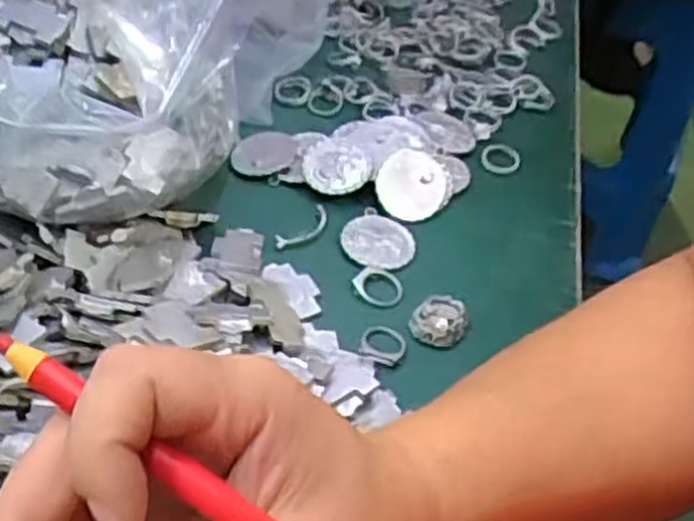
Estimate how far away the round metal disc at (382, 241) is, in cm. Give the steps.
Edge pixels: (339, 241), (415, 242)
Real size ≈ 3.9 cm
Size in pixels = √((415 − 339)² + (242 − 241)²) = 76 px
Focal length ≈ 800 px
Distance = focal length × real size ÷ size in pixels = 800 × 3.9 ÷ 76 = 41.1 cm
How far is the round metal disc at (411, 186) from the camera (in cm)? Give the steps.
Edge pixels: (374, 186), (448, 186)
Real size ≈ 3.9 cm
Size in pixels = 448 − 374 = 74 px
Distance = focal length × real size ÷ size in pixels = 800 × 3.9 ÷ 74 = 42.2 cm
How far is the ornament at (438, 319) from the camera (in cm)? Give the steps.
Edge pixels: (408, 322), (468, 322)
Real size ≈ 2.8 cm
Size in pixels = 468 − 408 = 60 px
Distance = focal length × real size ÷ size in pixels = 800 × 2.8 ÷ 60 = 37.3 cm
